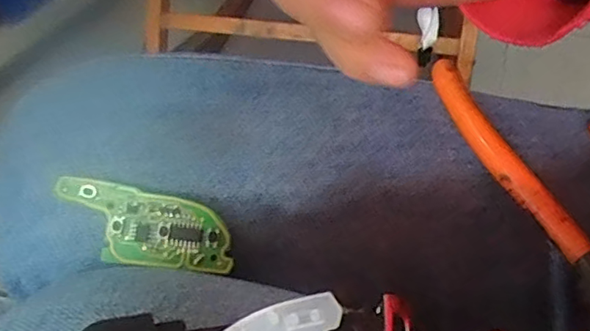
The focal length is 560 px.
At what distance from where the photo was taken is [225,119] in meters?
0.186

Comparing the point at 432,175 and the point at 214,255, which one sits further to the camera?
the point at 432,175

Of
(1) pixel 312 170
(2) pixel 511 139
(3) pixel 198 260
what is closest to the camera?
(3) pixel 198 260

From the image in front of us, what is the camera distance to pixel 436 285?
212 millimetres

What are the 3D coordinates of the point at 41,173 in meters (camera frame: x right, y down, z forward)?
(-0.079, 0.002, 0.175)

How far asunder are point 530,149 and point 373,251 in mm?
86

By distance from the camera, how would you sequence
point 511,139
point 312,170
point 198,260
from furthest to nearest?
point 511,139 > point 312,170 > point 198,260

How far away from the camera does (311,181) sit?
187 millimetres

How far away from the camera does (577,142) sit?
257 millimetres

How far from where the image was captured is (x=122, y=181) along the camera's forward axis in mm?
169

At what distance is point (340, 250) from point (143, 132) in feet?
0.250

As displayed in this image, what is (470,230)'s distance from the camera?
0.212 metres

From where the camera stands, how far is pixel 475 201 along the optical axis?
0.696 feet

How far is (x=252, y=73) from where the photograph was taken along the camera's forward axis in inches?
8.06

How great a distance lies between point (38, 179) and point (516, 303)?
0.184m

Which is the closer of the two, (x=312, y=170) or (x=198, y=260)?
(x=198, y=260)

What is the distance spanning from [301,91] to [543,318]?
0.449 ft

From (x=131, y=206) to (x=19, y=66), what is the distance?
768 mm

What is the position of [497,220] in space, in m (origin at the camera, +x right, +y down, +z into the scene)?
(0.078, 0.021, 0.216)

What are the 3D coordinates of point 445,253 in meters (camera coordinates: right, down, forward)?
(0.056, 0.033, 0.210)

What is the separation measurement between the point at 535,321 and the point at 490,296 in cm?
2.5

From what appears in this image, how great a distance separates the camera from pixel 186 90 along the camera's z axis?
0.188 meters

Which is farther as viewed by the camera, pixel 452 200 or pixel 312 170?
pixel 452 200
